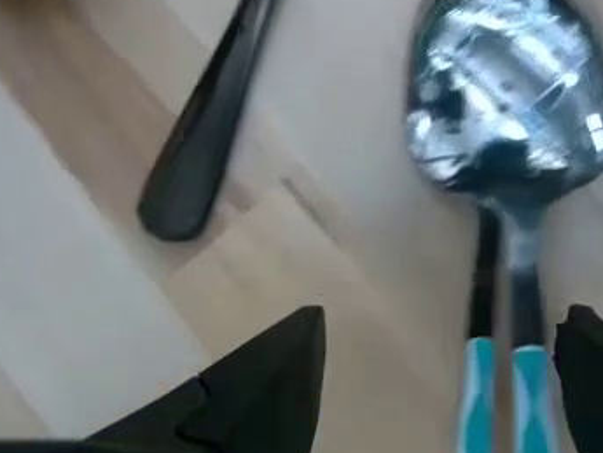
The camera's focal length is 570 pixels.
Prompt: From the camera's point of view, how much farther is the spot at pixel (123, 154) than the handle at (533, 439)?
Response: About 1.4 inches

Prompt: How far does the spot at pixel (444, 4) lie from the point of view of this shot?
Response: About 4.5 inches

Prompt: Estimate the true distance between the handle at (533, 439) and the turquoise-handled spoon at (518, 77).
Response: About 2.8 inches

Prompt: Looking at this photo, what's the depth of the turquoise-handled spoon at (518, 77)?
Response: About 4.1 inches

